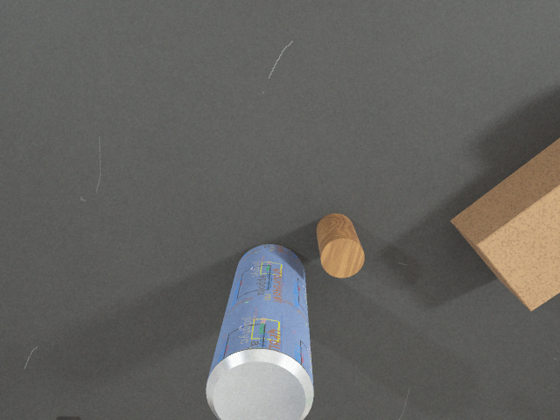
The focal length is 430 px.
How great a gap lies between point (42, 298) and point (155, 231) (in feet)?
0.373

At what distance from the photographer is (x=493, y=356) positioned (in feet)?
1.157

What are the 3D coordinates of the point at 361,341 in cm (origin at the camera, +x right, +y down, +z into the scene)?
(6.7, 10.8, 35.1)

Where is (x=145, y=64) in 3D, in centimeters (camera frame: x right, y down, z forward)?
(-9.0, -9.8, 28.5)

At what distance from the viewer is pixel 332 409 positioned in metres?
0.373

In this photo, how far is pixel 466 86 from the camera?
0.937 feet

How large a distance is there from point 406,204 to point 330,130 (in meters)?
0.079

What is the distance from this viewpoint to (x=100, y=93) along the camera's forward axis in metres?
0.292

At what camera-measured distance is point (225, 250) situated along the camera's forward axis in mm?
327

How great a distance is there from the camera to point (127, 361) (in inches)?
14.25

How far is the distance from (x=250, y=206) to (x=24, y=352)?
235 millimetres

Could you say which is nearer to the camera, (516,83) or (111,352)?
(516,83)

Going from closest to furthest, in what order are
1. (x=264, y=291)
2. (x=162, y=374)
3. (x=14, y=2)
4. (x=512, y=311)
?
(x=264, y=291) → (x=14, y=2) → (x=512, y=311) → (x=162, y=374)

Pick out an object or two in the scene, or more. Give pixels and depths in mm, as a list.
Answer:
- box (521, 228): 266 mm
- cylinder (339, 246): 272 mm
- can (263, 341): 206 mm

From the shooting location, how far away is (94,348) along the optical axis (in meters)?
0.358

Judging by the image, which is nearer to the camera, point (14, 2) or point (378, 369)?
point (14, 2)

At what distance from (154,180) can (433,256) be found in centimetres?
21.7

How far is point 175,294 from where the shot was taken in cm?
34.0
